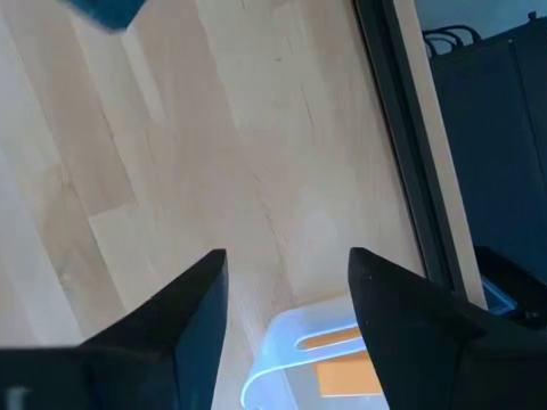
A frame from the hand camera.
range to the surface at column 318, row 357: 221 mm
farther from camera (the surface at column 120, row 163 vs the surface at column 473, row 174): the surface at column 473, row 174
line length the surface at column 58, row 273 to the surface at column 535, row 285: 380 mm
